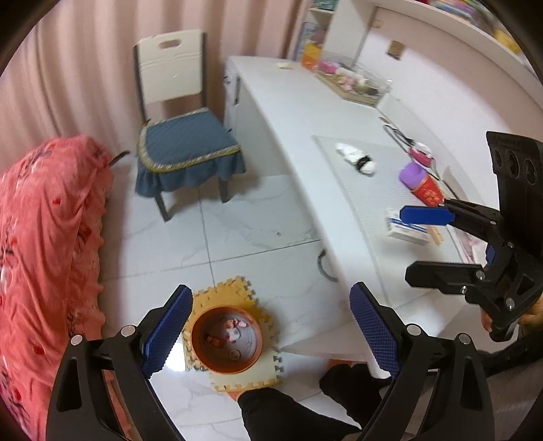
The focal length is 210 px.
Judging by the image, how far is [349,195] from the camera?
14.80 inches

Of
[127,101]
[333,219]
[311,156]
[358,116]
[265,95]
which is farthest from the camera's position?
[127,101]

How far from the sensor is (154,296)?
2.790 feet

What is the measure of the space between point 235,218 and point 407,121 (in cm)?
97.8

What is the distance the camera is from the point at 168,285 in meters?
0.892

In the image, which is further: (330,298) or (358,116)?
(330,298)

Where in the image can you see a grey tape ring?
(325, 267)

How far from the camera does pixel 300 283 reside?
1011mm

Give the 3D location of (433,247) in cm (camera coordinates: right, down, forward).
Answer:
(36.2, 3.2, 35.5)

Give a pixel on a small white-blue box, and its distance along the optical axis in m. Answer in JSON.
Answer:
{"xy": [407, 231], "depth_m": 0.335}

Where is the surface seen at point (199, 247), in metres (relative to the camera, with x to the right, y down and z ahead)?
(-0.356, 0.074, 1.019)

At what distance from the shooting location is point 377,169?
0.448 m

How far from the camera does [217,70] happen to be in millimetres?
922

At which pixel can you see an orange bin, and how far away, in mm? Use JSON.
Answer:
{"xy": [226, 342], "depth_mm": 731}

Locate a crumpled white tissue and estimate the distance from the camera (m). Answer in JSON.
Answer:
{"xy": [356, 158], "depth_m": 0.401}

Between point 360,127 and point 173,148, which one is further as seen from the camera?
point 173,148

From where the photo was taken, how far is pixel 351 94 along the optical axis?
0.652 metres

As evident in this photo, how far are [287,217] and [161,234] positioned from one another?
0.719 m

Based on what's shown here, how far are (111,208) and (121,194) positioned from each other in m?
0.118

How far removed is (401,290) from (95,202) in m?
1.247

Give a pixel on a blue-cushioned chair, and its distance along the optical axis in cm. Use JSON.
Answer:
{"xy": [186, 142], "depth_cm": 80.7}

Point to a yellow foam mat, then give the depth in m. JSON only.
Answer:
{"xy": [261, 378], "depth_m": 0.700}

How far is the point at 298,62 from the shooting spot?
899mm
